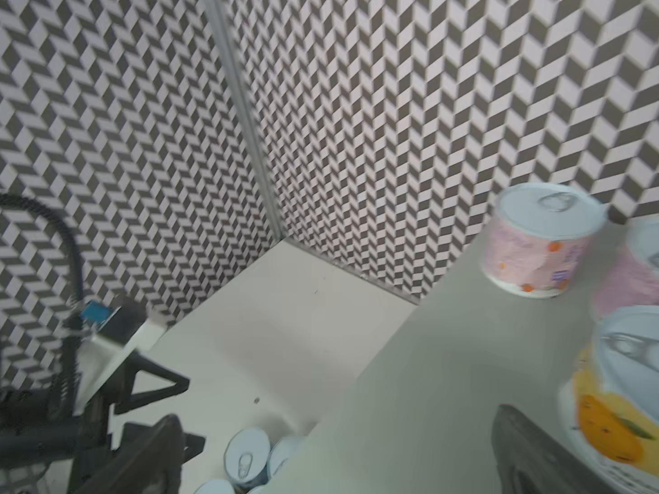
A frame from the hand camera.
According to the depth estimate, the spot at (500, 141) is 0.455 m from the camera.
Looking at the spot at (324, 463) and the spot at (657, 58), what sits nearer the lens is the spot at (324, 463).
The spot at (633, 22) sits 0.322 m from the camera.
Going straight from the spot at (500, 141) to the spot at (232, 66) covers 0.629 m.
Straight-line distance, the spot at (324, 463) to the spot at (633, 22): 0.486 m.
